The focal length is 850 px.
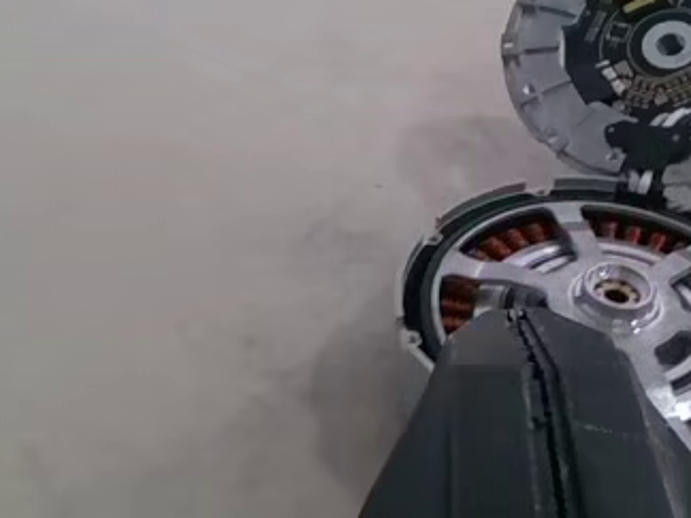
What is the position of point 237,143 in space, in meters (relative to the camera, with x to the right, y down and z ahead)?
(-0.035, -0.039, 0.287)

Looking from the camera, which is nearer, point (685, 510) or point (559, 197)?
point (685, 510)

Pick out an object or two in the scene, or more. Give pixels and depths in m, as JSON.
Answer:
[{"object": "spoked rotor", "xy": [621, 297], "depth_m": 0.175}]

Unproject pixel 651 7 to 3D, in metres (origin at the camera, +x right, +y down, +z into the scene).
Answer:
(0.083, -0.069, 0.220)

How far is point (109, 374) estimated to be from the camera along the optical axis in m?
0.207

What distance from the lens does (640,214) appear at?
0.202 meters

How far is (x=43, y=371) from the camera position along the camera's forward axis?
20.9cm

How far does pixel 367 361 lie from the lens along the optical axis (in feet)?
0.684

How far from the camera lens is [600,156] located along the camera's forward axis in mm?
217

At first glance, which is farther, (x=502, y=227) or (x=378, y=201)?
(x=378, y=201)

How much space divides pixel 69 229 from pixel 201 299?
5.2cm

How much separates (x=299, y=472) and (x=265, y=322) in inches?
1.90

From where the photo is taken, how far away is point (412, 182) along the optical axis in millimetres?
267

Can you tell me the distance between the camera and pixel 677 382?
16.4 cm

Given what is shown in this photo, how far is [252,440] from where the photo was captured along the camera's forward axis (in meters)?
0.190

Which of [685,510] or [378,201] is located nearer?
[685,510]

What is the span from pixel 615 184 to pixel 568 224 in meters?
0.025

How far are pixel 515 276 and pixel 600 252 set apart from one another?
0.075ft
